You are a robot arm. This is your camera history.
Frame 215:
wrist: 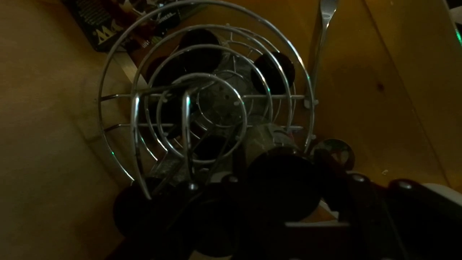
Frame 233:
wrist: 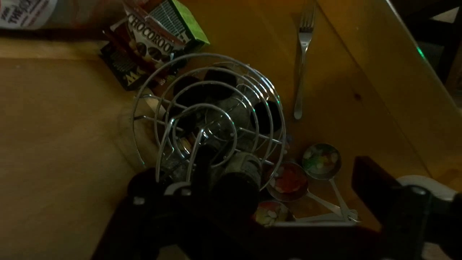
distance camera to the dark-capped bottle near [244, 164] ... 10.9 inches
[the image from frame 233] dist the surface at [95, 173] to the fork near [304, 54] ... 13.3 inches
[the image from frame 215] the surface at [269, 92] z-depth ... 9.2 inches
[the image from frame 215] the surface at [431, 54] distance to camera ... 13.5 inches
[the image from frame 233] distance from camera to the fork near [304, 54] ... 16.5 inches
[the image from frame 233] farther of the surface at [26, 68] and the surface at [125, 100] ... the surface at [125, 100]
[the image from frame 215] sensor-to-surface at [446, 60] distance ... 13.4 inches
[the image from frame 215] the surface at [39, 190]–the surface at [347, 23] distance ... 14.6 inches
